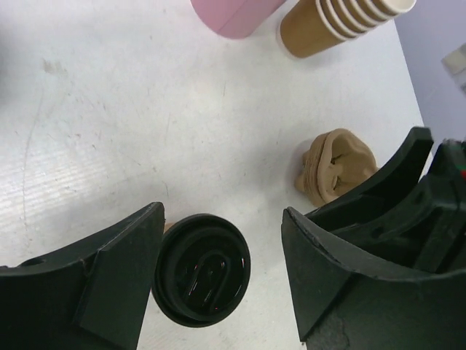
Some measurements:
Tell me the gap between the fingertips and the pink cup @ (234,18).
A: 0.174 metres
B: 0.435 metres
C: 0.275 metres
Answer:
C
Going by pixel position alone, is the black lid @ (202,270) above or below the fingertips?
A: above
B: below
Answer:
B
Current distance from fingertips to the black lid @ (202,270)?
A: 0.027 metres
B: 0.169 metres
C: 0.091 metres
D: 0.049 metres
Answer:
C
